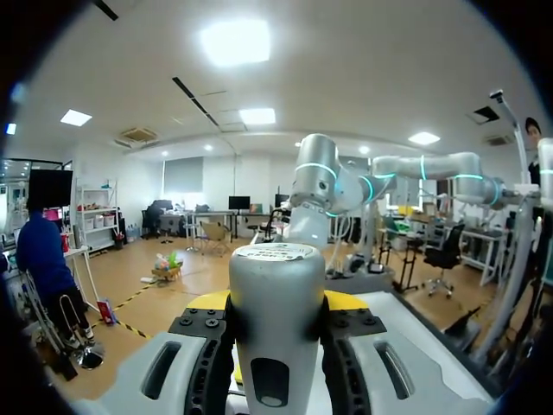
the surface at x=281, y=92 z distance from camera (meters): 2.21
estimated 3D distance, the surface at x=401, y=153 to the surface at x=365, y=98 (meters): 2.88
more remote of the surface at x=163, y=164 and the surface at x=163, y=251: surface at x=163, y=164
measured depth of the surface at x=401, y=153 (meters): 4.09
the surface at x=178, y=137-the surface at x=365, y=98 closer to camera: surface at x=365, y=98
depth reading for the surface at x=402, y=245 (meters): 3.40
